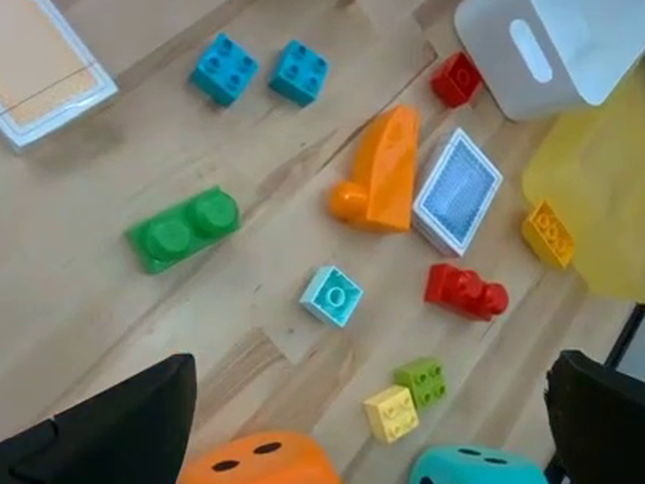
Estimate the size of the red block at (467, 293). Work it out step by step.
Real span ≈ 6.7 cm
Edges: (430, 278), (505, 308)
Span in pixels = sqrt((505 - 430)^2 + (308 - 278)^2) = 81 px
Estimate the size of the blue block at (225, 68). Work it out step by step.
Real span ≈ 3.7 cm
Edges: (206, 93), (241, 49)
Span in pixels = sqrt((241 - 206)^2 + (93 - 49)^2) = 56 px
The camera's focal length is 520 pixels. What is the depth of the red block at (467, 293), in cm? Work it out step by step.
Distance from the camera = focal length * real span / span in pixels = 520 * 6.7 / 81 = 43.0 cm
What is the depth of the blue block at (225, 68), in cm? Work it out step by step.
Distance from the camera = focal length * real span / span in pixels = 520 * 3.7 / 56 = 34.4 cm
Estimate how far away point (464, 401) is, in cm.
45.5
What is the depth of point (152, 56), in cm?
33.3
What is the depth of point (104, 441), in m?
0.07
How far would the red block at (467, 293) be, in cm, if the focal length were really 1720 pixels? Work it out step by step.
Distance from the camera = focal length * real span / span in pixels = 1720 * 6.7 / 81 = 142.3 cm
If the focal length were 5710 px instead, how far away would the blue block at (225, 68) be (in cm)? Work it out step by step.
Distance from the camera = focal length * real span / span in pixels = 5710 * 3.7 / 56 = 377.3 cm
